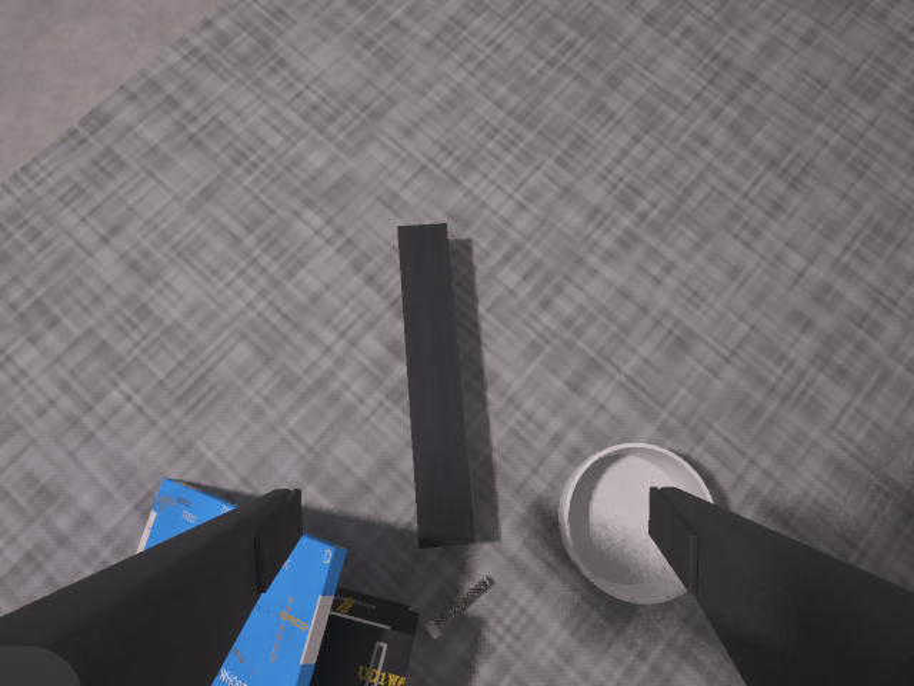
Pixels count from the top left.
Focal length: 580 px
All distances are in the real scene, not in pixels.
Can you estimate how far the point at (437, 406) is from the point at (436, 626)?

105 millimeters.

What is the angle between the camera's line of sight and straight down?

14 degrees.

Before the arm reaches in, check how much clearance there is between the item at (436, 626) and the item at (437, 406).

18 millimeters.

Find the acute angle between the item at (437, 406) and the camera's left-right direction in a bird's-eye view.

85 degrees.

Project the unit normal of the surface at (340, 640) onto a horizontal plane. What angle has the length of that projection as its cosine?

90 degrees.

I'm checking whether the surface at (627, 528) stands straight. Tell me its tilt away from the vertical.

90 degrees.

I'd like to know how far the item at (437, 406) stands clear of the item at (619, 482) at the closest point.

41 millimeters.

